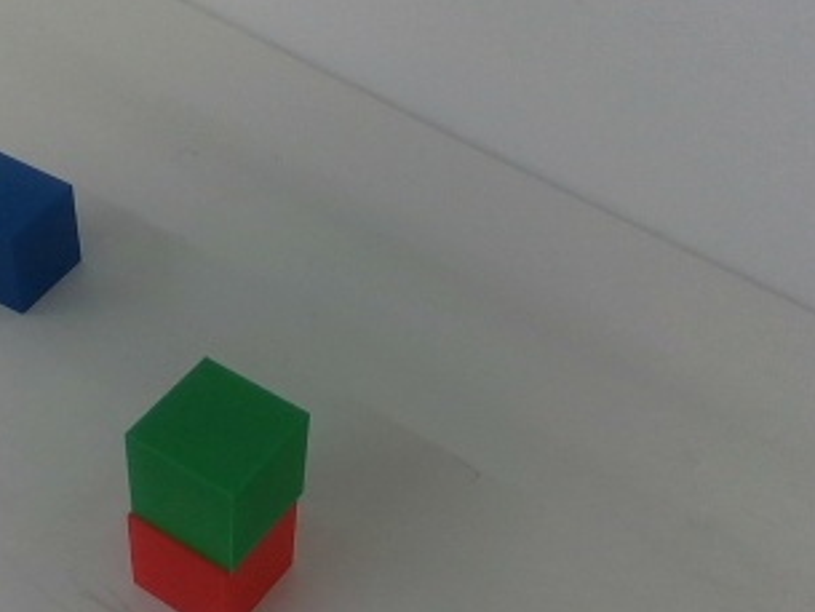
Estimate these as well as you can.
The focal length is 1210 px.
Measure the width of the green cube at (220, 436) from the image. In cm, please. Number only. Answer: 6.9
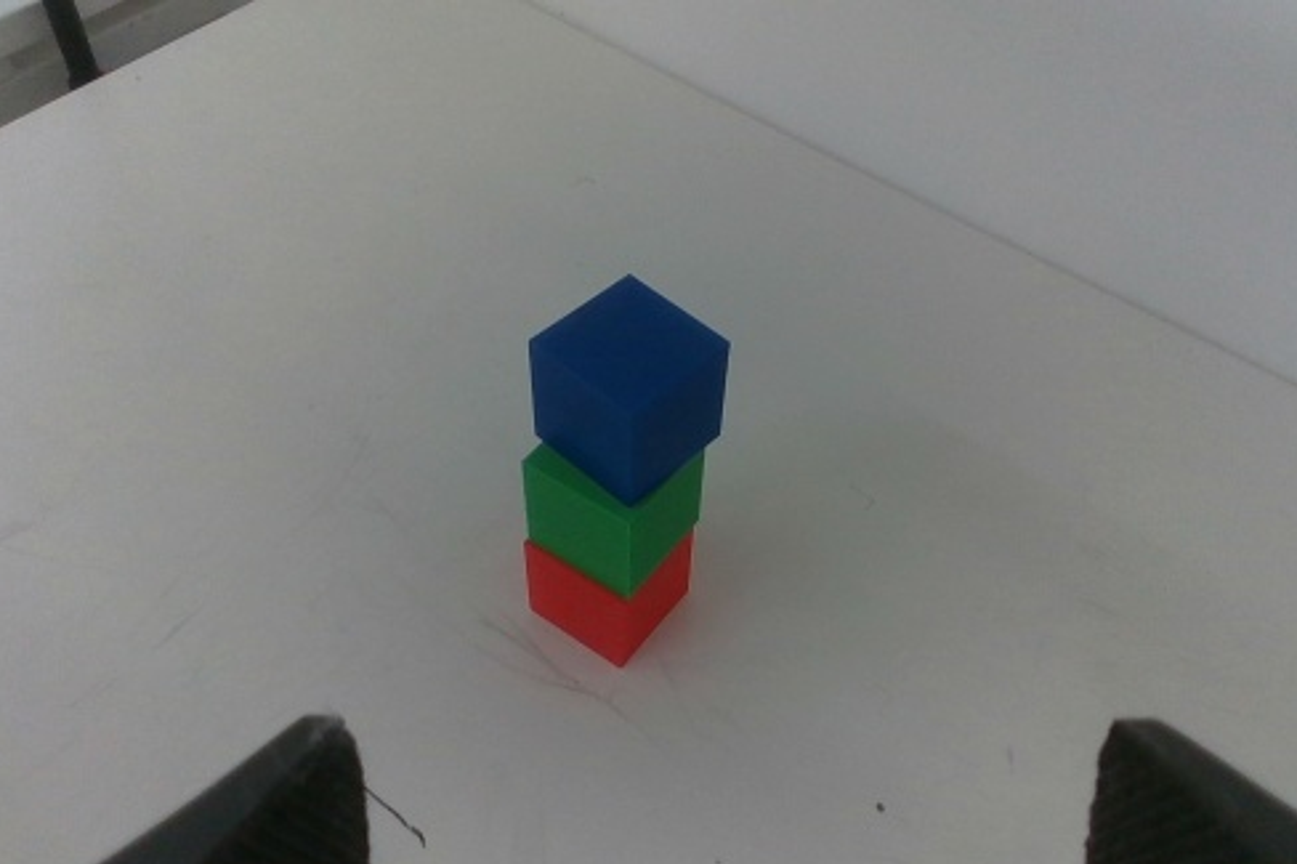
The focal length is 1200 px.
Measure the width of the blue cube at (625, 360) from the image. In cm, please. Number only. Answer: 7.2
